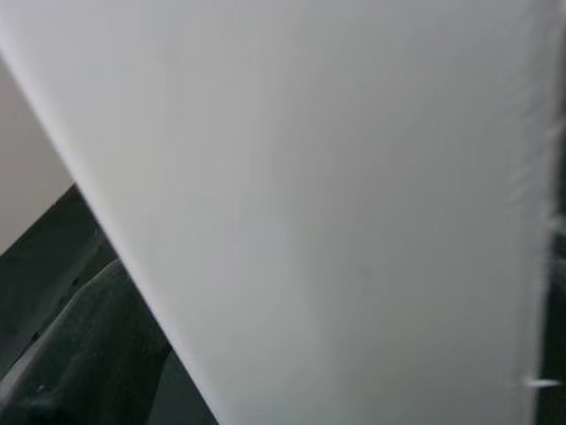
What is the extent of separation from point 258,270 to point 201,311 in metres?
0.011

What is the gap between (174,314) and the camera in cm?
6.2

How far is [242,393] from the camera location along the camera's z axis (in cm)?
6.7

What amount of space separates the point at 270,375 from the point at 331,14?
47 mm

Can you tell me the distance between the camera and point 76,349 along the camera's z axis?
0.062m

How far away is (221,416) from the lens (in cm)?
7.1

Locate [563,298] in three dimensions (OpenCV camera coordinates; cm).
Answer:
(4.3, 1.3, 6.9)

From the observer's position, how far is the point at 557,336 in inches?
2.73

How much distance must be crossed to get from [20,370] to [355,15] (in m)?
0.058

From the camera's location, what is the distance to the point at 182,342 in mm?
65

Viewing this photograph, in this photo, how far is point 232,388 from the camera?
2.63 inches

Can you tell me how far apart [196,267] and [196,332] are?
0.011 metres

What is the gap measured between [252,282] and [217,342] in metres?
0.012

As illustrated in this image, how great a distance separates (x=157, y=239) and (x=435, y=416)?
0.150 ft

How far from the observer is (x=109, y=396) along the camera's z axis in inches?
2.63

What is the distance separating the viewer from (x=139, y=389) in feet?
0.243

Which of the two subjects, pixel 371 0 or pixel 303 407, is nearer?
pixel 371 0

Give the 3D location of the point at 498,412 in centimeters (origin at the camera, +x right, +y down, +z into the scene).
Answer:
(3.1, 2.9, 6.6)

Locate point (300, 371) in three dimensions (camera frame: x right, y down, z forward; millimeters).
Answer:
(3, 22, 63)
